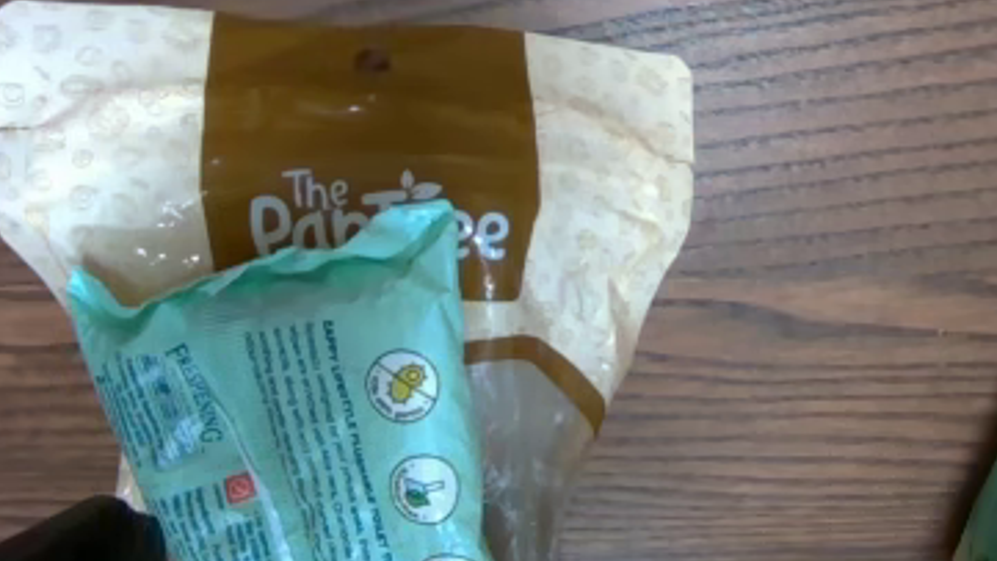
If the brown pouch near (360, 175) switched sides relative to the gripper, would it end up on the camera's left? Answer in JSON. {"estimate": "no"}
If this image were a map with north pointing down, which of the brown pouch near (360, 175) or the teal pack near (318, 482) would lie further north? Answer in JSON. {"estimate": "the teal pack"}
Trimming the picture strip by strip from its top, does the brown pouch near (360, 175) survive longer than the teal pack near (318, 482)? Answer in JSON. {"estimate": "no"}
